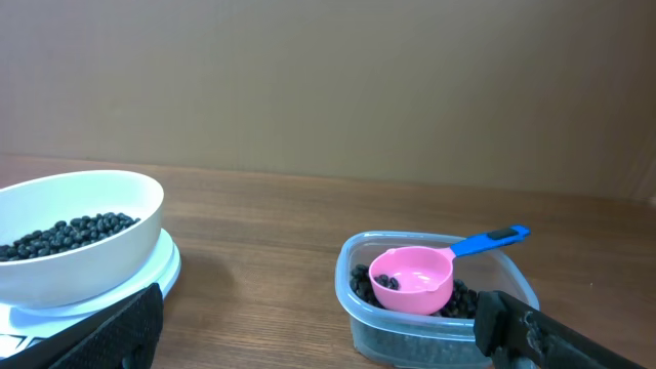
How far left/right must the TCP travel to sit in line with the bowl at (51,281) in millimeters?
left by 209
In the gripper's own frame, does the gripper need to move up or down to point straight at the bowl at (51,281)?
down
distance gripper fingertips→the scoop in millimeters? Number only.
249
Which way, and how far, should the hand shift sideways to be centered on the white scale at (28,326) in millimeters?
left by 247
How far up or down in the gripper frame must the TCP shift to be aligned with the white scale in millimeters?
down by 150
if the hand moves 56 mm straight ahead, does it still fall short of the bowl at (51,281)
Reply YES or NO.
YES.
